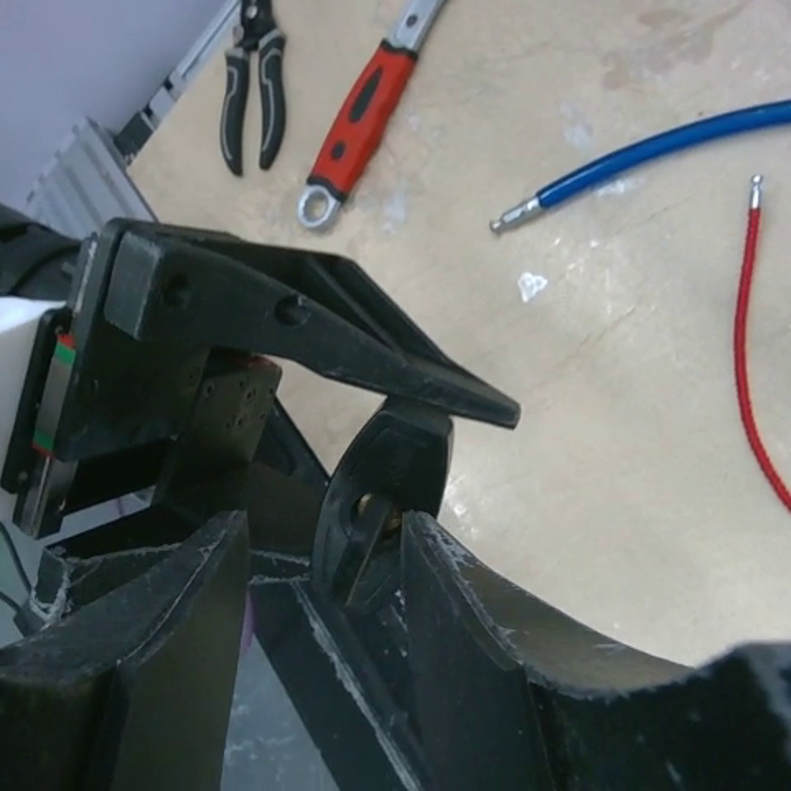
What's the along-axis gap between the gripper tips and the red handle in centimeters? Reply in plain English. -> 38.1 centimetres.
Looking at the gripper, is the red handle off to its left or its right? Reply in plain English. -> The red handle? right.
